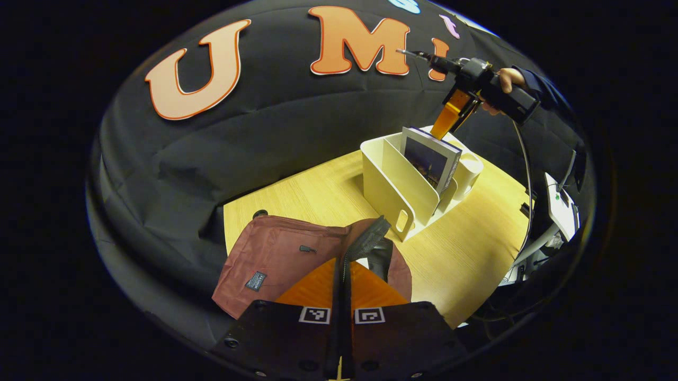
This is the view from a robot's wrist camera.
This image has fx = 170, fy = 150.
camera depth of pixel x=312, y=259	31.7 cm
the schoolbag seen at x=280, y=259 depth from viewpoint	31.5 cm
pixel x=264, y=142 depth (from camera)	45.3 cm
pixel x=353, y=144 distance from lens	65.6 cm
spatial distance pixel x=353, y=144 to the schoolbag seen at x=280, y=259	54.3 cm
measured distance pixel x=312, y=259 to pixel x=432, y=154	37.1 cm
